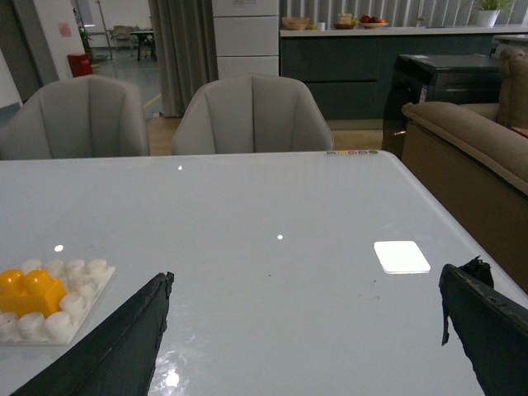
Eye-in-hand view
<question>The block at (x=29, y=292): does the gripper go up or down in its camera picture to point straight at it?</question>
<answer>down</answer>
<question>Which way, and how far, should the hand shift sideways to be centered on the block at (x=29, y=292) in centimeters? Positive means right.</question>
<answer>-28</answer>
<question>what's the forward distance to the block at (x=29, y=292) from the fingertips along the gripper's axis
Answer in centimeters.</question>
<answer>20</answer>
